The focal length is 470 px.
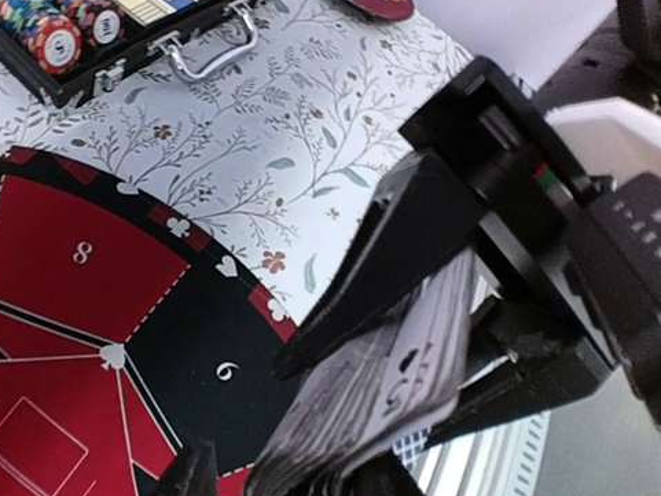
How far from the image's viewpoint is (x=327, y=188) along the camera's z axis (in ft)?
1.212

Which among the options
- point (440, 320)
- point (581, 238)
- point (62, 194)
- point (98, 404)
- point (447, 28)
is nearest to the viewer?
point (581, 238)

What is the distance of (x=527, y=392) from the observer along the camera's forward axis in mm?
118

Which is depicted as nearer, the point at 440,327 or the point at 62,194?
the point at 440,327

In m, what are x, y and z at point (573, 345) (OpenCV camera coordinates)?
(0.065, 0.026, 0.112)

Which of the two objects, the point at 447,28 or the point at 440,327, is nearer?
the point at 440,327

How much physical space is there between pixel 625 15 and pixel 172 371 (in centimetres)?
26.5

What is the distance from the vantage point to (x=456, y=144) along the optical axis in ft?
0.384

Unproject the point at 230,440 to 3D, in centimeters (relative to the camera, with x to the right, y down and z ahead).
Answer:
(-5.6, 11.1, 25.1)

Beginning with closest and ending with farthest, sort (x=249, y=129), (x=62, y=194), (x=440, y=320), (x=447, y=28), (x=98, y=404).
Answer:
(x=440, y=320) → (x=98, y=404) → (x=62, y=194) → (x=249, y=129) → (x=447, y=28)

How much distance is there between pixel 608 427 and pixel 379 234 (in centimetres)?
48.3

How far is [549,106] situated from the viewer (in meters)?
0.126

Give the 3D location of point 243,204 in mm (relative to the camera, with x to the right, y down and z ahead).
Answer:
(-61, -31, 324)

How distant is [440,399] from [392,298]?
0.157 feet

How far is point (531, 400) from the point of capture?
0.390 feet

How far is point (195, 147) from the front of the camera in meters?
0.323

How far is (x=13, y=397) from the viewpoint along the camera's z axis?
0.198 meters

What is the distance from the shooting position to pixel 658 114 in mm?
114

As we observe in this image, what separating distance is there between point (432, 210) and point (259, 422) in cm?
20.1

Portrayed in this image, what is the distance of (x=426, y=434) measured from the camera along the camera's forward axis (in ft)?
0.413

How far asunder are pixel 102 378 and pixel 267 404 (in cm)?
9.8

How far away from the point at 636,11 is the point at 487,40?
0.626m
